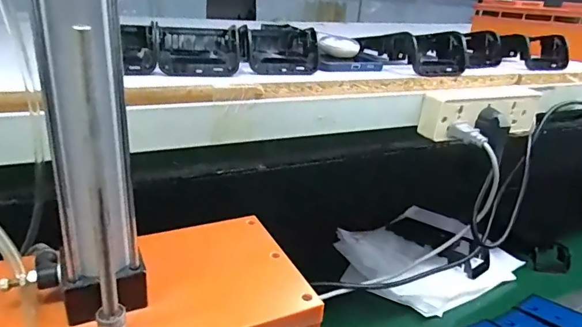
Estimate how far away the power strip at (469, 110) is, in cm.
53.6
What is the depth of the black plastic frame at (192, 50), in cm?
45.1
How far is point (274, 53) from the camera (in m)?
0.479
